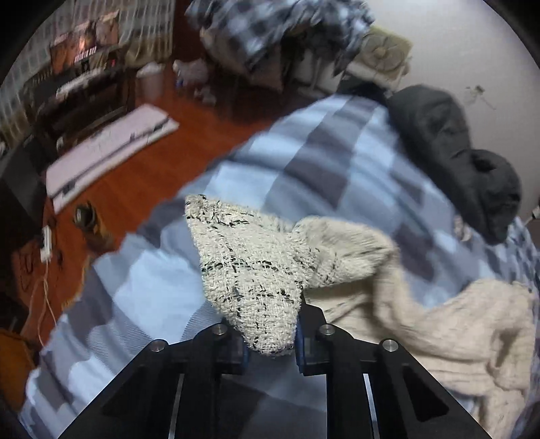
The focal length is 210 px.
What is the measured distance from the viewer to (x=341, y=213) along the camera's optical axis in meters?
0.226

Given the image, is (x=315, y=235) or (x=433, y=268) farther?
(x=433, y=268)

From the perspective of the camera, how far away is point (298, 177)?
9.46 inches

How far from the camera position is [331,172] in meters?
0.255

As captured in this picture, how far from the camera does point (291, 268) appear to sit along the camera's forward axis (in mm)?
107

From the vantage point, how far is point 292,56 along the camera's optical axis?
100.6cm

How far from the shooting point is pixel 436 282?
202 millimetres

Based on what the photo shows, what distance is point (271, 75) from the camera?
914 millimetres

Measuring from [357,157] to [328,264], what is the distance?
0.233 metres

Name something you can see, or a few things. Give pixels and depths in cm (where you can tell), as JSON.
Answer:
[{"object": "cream tweed sleeve", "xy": [251, 270], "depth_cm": 9.6}, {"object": "dark garment", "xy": [452, 152]}]

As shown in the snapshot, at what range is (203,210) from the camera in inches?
4.36

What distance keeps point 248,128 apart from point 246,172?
3.821 feet

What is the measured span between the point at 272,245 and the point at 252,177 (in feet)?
0.477

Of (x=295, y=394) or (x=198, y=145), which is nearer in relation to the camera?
(x=295, y=394)

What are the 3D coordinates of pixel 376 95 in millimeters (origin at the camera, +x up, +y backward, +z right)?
(417, -469, 309)

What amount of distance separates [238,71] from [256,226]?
1144 millimetres

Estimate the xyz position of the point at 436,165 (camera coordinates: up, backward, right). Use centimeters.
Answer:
(14.0, -31.0, 33.0)

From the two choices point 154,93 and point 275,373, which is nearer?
point 275,373
